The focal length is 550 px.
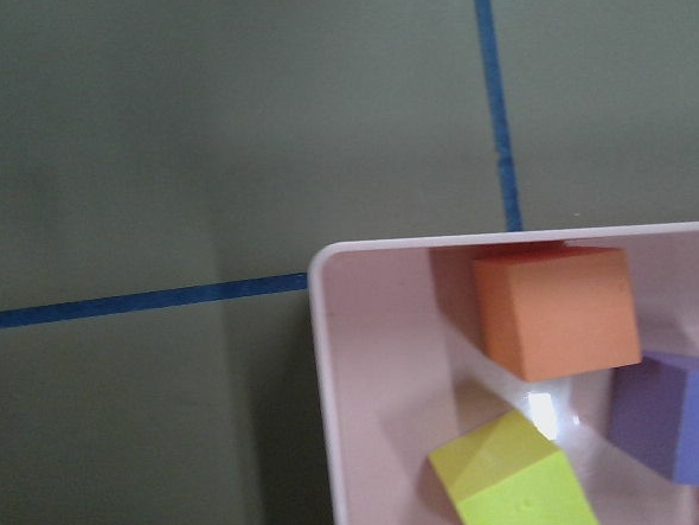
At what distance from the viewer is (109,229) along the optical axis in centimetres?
32.0

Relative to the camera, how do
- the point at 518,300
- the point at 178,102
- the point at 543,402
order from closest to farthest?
the point at 518,300, the point at 178,102, the point at 543,402

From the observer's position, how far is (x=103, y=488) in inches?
12.93

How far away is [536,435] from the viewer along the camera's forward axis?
309mm

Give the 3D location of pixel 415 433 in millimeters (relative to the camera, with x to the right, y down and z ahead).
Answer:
(40, 105, 340)

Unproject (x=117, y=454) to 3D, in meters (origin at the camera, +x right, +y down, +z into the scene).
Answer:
(-0.139, 0.115, 0.328)

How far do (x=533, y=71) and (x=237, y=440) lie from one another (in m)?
0.287

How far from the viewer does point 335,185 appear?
0.329 m

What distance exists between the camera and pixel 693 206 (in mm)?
350

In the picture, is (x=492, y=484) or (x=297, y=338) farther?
(x=297, y=338)

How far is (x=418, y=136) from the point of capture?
0.332m

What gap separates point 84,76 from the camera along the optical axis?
314 mm

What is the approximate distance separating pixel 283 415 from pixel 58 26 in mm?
261

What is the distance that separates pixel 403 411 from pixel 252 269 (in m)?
0.126

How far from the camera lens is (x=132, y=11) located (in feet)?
1.030

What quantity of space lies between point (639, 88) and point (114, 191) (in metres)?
0.324

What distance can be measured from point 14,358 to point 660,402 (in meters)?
0.369

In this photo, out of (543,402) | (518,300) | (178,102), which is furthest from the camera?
(543,402)

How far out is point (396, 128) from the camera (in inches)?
13.02

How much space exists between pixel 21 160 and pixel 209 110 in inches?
4.35

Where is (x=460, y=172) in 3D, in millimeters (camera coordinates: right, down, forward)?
(67, -55, 336)

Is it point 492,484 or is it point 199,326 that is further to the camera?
point 199,326
